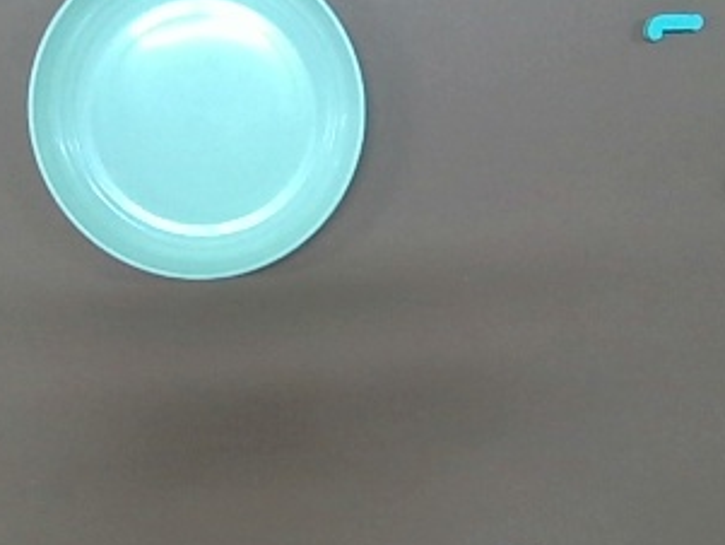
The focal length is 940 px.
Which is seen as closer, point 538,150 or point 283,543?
point 538,150

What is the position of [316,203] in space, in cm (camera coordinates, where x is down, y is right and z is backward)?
(-4.2, -2.8, -56.0)

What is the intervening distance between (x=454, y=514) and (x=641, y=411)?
0.138m

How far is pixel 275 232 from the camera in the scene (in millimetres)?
564

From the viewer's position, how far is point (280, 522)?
0.621m

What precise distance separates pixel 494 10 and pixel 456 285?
0.170 metres

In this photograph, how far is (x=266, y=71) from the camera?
0.555 metres

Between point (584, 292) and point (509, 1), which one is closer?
point (509, 1)

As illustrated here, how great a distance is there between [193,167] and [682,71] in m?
0.303

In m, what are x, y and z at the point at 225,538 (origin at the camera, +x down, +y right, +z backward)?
(0.175, -0.092, -0.621)

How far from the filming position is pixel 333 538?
0.625 metres

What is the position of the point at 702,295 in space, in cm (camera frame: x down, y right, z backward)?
(1.4, 21.2, -60.8)

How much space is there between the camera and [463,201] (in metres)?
0.585

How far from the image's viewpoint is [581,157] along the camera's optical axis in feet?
1.916

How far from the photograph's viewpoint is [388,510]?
2.046 ft

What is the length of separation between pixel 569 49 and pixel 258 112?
192mm

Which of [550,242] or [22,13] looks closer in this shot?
[22,13]

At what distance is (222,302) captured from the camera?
588mm

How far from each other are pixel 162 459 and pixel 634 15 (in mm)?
405

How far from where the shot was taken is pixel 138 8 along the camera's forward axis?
1.775ft

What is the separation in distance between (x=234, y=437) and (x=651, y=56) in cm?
35.2
